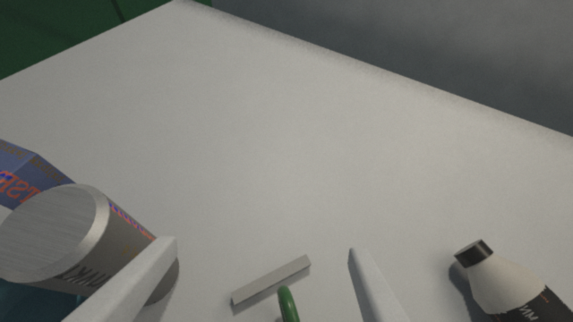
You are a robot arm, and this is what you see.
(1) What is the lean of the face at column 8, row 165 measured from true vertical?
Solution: ~90 degrees
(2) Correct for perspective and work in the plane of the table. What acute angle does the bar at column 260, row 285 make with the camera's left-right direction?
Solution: ~26 degrees
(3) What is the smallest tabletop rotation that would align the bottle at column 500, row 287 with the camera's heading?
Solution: ~32 degrees
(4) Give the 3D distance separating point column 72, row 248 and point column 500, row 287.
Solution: ~30.1 centimetres
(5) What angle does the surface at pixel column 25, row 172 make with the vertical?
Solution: ~0 degrees
